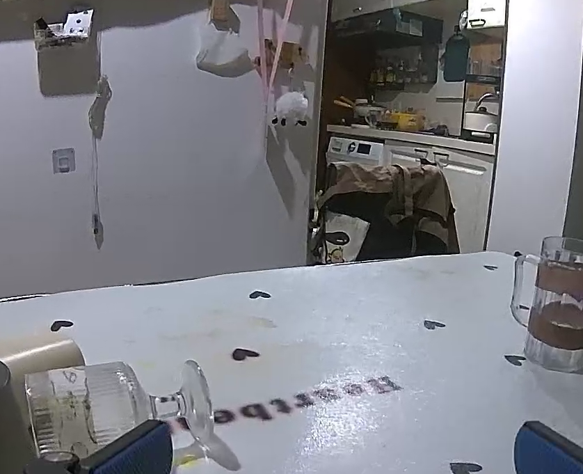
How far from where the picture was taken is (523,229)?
199.9cm

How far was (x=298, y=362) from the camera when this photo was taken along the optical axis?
49.0 cm

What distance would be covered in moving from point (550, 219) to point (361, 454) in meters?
1.808

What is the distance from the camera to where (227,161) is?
4.336ft

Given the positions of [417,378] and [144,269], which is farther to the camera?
[144,269]

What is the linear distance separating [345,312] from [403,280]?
16.1 cm

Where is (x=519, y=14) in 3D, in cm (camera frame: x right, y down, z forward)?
(93.2, -97.7, 191.8)

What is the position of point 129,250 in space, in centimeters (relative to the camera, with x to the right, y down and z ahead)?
(-40.9, 2.8, 127.0)

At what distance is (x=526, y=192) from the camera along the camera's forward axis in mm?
1978

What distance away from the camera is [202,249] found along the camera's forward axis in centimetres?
134.4

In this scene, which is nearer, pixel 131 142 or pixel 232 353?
pixel 232 353

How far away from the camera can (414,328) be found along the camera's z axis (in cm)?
57.6

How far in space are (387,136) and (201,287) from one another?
8.034 ft

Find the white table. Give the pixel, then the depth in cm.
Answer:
[345,353], 51.1 cm

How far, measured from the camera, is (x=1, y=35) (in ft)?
3.331

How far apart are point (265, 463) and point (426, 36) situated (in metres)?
3.165

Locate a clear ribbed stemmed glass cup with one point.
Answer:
(101, 407)

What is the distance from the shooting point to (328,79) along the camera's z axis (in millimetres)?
3619

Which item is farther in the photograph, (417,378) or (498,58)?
(498,58)
